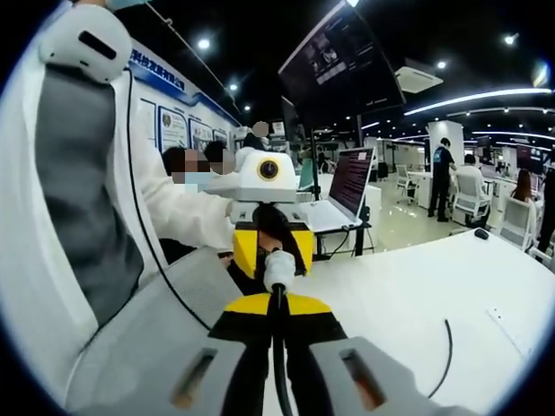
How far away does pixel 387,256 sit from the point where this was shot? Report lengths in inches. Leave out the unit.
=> 23.6
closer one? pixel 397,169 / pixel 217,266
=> pixel 217,266
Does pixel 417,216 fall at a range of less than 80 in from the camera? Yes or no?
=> no
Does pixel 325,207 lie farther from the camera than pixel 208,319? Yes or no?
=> yes
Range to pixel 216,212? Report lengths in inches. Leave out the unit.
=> 12.7
